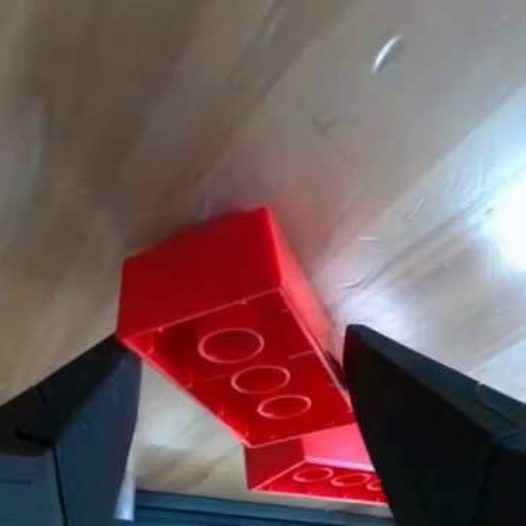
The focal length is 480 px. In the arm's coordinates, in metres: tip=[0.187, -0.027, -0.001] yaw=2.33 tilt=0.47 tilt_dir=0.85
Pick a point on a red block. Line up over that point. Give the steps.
Red block: pixel (230, 344)
Where the gripper would land: (249, 345)
Error right in the image: about -0.005 m
Error up in the image: about 0.012 m
Image right, in the arm's axes = (cos(yaw), sin(yaw)) = (cos(2.33), sin(2.33)) = (-0.688, 0.725)
Image up, in the arm's axes = (-sin(yaw), cos(yaw)) = (-0.725, -0.688)
Move = error right * image right + error up * image up = -0.005 * (-0.688, 0.725) + 0.012 * (-0.725, -0.688) = (-0.005, -0.012) m
Target = tip + move = (0.187, -0.027) + (-0.005, -0.012) = (0.182, -0.039) m
Distance to move = sqrt((-0.005)^2 + (-0.012)^2) = 0.013 m
Lined up already (within 0.02 m)? 0.013 < 0.02, so yes
